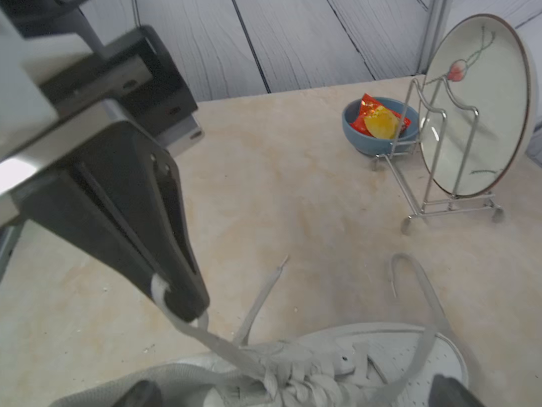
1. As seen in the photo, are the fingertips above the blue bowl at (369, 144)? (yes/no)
No.
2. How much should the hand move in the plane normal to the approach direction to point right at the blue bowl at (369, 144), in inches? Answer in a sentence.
Aligning the claw with the blue bowl at (369, 144) in gripper coordinates takes 3.8in to the right and 2.5in down.
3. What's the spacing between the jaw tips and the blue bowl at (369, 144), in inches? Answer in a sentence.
Measured at the fingertips, my distance to the blue bowl at (369, 144) is 16.0in.
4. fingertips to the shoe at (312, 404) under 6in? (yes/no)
yes
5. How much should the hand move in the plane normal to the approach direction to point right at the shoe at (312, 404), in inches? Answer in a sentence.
To line the gripper up with the shoe at (312, 404) in its own frame, it should move 0.3in to the right and 4.0in down.
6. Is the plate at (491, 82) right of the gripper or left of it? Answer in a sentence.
To bring the tool in line with the plate at (491, 82), nudge it right.
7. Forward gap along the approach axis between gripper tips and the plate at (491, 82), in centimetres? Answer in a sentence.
The gripper's remaining advance to be level with the plate at (491, 82) is 27.5cm.
